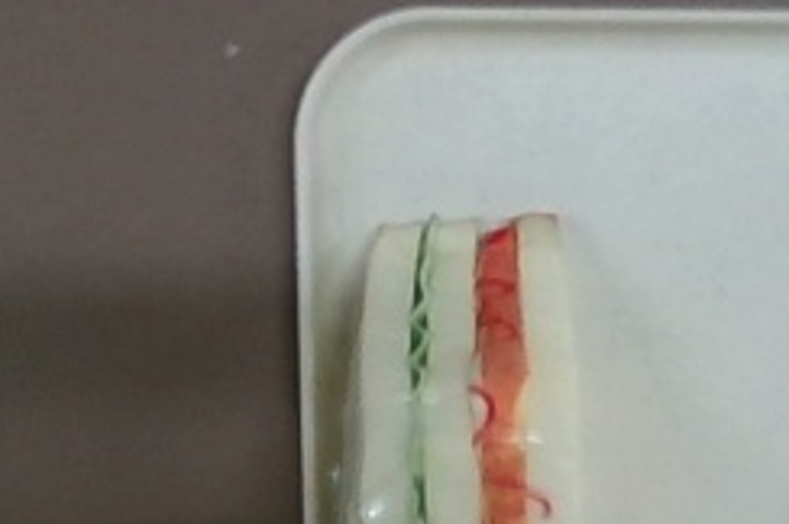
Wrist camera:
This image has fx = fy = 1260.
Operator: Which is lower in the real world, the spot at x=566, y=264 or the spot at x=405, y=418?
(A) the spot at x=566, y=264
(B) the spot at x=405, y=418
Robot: A
